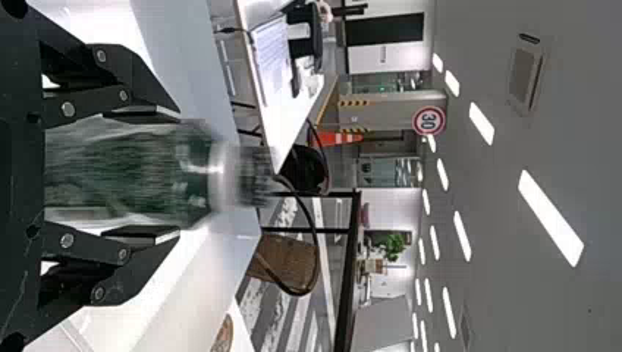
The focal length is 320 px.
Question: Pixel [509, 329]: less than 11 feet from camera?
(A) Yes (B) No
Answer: B

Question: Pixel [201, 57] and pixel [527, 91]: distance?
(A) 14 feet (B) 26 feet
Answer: A

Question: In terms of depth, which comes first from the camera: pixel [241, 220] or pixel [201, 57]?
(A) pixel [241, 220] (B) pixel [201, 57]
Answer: B

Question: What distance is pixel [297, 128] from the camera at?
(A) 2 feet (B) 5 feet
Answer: B

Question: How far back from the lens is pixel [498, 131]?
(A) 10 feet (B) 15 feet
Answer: B

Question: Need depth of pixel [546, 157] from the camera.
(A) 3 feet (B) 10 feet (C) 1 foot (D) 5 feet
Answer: B

